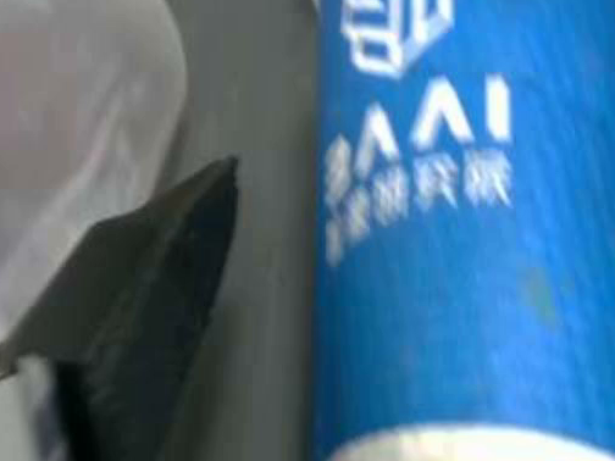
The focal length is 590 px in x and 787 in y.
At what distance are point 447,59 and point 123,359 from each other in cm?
5.8

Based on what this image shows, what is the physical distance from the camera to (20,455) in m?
0.076

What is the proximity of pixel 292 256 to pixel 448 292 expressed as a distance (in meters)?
0.096

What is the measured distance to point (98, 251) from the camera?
10.3 cm

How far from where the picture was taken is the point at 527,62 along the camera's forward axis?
87 millimetres

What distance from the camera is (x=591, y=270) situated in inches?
3.07

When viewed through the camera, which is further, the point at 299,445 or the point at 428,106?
the point at 299,445

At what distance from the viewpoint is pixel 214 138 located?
21.3 cm

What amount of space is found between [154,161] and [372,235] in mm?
115

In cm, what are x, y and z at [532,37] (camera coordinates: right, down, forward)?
(3.5, -2.3, 8.8)

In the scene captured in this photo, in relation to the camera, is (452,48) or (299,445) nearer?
(452,48)

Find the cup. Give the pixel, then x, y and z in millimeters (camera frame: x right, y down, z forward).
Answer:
(496,207), at (27, -2, 81)

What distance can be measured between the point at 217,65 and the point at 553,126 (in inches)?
6.96

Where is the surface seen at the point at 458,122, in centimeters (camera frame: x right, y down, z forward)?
(2.3, -1.2, 8.6)

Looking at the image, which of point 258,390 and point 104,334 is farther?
point 258,390

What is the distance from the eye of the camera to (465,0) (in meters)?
0.092

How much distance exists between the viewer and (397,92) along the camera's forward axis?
9.4 centimetres

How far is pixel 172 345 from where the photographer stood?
10.7 cm
